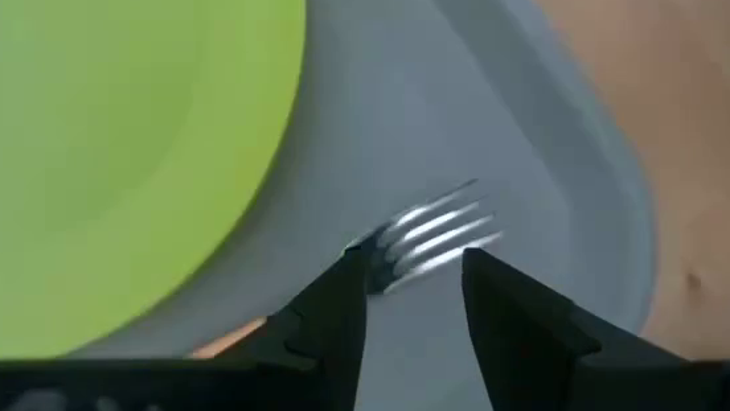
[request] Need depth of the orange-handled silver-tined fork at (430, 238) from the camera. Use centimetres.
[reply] 16.2 centimetres
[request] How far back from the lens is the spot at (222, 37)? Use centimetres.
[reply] 15.4 centimetres
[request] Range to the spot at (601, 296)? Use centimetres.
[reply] 14.9 centimetres
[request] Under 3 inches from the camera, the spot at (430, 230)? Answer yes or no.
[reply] no
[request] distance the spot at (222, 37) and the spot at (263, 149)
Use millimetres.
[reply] 47 millimetres
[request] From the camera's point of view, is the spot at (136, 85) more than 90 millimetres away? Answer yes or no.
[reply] yes
